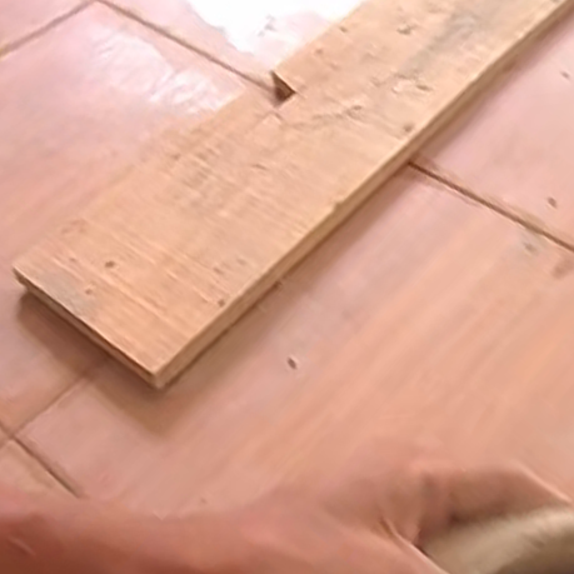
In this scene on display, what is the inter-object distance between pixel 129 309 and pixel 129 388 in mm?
60

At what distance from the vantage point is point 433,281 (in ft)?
2.40

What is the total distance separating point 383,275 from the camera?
74.0cm

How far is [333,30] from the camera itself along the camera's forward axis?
909 mm

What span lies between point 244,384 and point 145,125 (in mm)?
316

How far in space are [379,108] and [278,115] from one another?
0.304 feet

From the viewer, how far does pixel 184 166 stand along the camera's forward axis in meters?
0.81

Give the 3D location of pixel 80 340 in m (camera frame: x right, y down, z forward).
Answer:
(-0.154, 0.039, 0.715)

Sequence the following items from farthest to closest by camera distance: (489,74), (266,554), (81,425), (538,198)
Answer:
1. (489,74)
2. (538,198)
3. (81,425)
4. (266,554)

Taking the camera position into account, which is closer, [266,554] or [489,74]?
[266,554]

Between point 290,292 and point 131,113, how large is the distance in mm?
279

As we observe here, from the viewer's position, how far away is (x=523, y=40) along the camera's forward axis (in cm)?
87.9

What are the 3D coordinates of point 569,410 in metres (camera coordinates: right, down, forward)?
(0.197, 0.086, 0.643)

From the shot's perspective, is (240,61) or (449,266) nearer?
(449,266)

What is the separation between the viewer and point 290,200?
774mm

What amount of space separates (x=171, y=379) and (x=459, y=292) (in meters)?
0.23

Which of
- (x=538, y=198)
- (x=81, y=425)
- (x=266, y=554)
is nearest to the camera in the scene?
(x=266, y=554)

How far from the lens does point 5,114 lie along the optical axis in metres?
0.91

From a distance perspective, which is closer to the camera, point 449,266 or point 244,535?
point 244,535

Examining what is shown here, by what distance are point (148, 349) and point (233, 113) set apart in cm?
26.7

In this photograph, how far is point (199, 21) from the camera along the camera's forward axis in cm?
97.8

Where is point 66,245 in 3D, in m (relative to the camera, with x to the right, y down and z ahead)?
(-0.176, -0.034, 0.759)

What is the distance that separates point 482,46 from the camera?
875 mm
